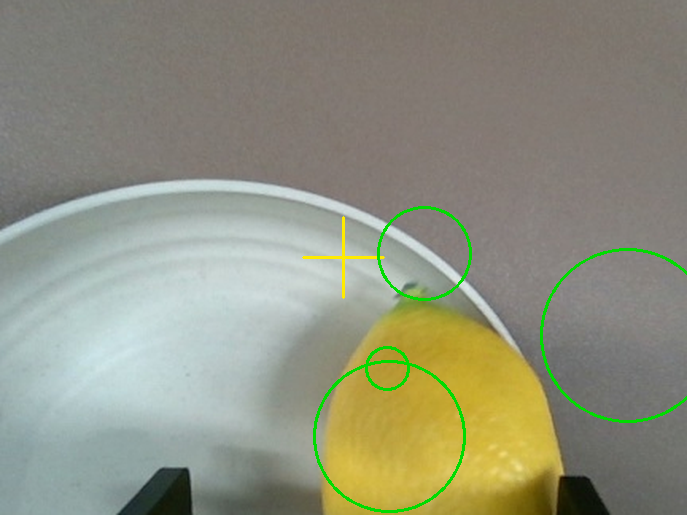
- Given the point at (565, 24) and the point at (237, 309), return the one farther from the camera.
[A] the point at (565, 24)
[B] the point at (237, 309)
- A
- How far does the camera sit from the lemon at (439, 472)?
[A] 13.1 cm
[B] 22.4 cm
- A
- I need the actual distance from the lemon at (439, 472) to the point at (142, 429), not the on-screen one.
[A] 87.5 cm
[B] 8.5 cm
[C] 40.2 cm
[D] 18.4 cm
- B
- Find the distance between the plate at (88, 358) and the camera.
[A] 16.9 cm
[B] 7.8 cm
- A
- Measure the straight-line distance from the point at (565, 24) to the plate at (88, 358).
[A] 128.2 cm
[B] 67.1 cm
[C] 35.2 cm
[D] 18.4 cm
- D
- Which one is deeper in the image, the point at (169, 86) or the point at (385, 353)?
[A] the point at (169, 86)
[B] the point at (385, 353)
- A
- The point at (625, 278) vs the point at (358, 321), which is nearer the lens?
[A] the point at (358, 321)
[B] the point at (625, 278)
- A
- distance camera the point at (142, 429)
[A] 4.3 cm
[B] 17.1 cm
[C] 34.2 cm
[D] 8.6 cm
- B
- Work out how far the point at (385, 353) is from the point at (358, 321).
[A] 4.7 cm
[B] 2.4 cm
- B
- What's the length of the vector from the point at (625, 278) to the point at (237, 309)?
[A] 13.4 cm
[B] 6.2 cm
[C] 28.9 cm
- A
